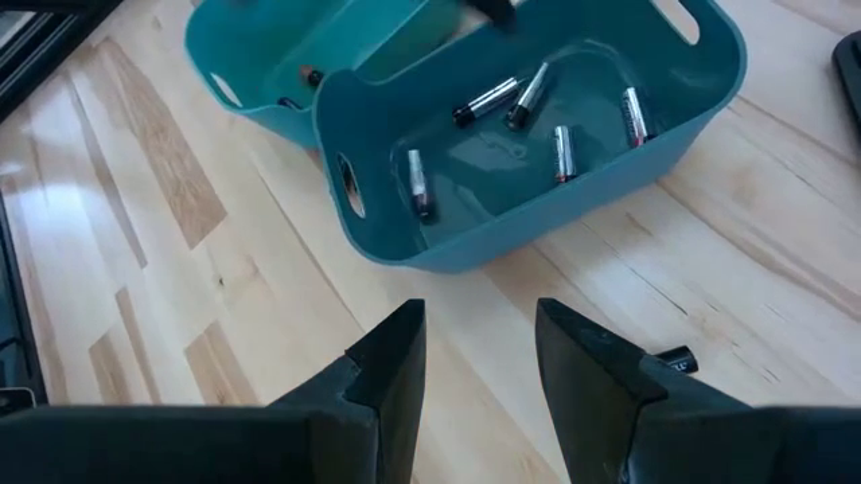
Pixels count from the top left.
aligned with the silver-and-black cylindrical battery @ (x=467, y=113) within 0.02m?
no
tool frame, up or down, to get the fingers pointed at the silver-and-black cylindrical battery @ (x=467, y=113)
up
